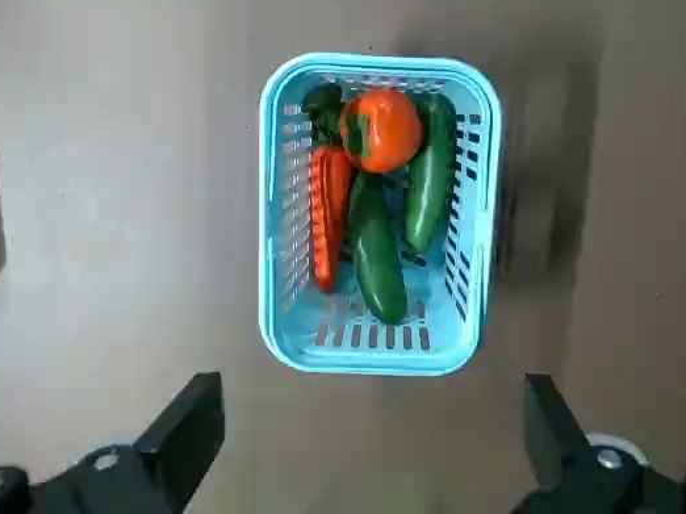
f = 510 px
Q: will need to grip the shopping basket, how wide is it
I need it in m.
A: 0.199 meters
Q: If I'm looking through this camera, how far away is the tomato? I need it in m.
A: 0.487 meters
